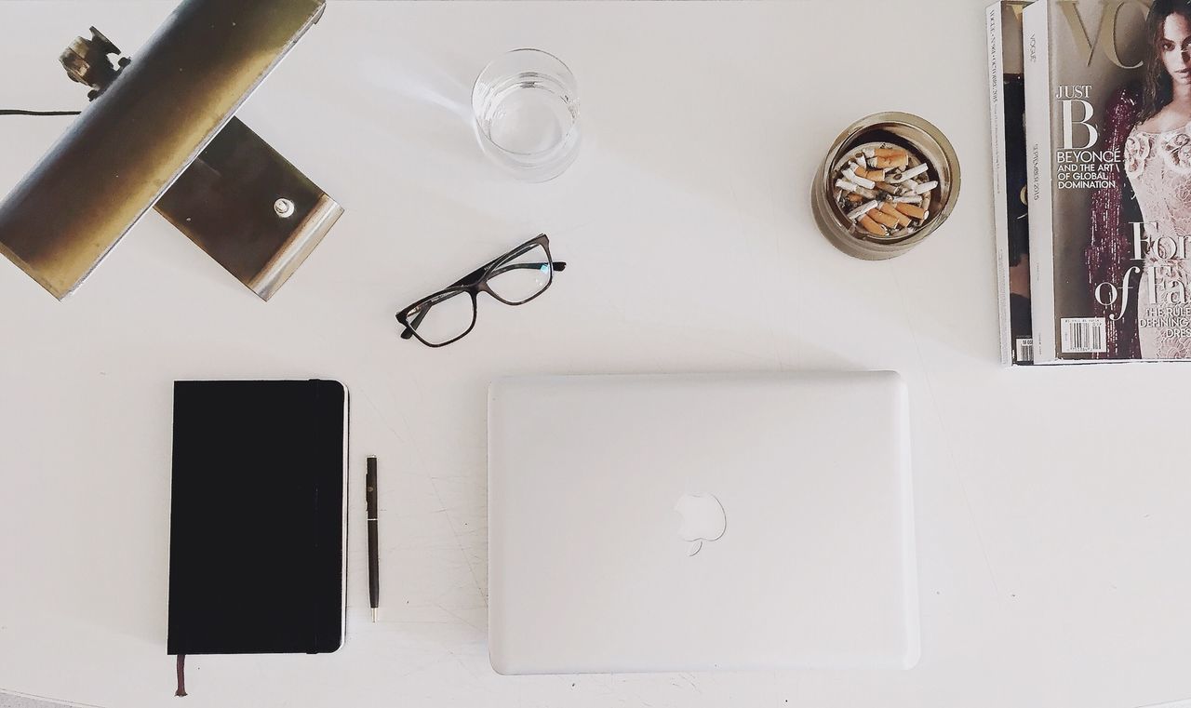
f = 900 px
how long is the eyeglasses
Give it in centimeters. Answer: 13.2
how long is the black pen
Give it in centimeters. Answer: 12.7
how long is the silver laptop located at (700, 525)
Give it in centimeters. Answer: 30.8
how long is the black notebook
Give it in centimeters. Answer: 20.5
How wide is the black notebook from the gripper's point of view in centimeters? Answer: 13.0
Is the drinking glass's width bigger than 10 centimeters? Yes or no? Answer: No.
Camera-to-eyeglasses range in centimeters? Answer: 69.6
